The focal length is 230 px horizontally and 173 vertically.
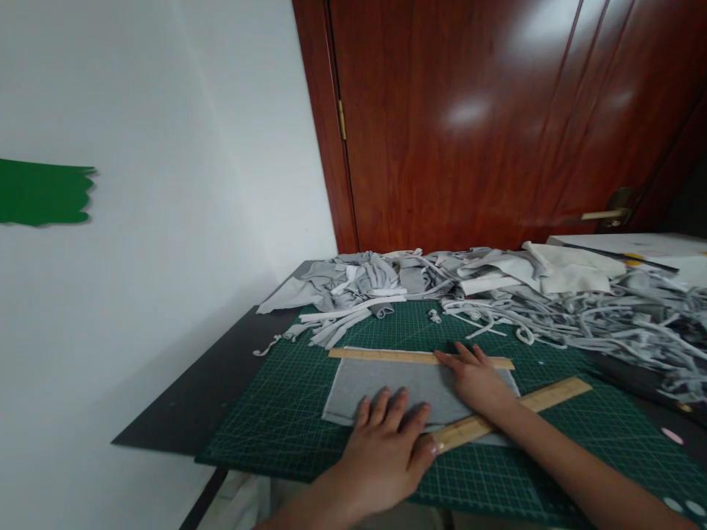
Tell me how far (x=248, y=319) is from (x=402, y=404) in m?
0.446

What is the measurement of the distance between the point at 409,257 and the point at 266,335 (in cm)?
49.5

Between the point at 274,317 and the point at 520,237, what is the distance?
90.1cm

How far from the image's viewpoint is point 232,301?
35.35 inches

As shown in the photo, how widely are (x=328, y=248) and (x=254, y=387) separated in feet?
2.414

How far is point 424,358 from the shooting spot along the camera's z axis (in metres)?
0.431

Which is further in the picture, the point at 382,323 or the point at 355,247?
the point at 355,247

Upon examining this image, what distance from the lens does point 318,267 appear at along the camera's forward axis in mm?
825

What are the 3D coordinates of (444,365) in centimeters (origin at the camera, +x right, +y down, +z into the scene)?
(16.2, 23.9, 40.8)

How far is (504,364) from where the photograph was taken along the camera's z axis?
401 millimetres

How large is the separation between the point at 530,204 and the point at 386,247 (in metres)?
0.524

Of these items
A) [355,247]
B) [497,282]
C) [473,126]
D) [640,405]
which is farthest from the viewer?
[355,247]

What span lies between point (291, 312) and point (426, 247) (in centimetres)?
61.5

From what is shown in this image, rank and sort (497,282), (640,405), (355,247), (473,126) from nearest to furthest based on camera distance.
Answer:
(640,405)
(497,282)
(473,126)
(355,247)

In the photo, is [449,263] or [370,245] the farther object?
[370,245]

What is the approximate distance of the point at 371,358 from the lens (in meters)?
0.439

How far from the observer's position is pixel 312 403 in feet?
1.201

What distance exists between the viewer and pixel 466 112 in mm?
667

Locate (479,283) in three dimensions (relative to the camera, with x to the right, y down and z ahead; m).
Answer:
(0.302, 0.058, 0.552)

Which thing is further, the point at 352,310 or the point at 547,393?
the point at 352,310

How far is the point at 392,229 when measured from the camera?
0.906 m

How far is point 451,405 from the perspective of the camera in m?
0.342

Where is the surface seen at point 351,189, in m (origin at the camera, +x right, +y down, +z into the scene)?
(-0.007, -0.365, 0.842)
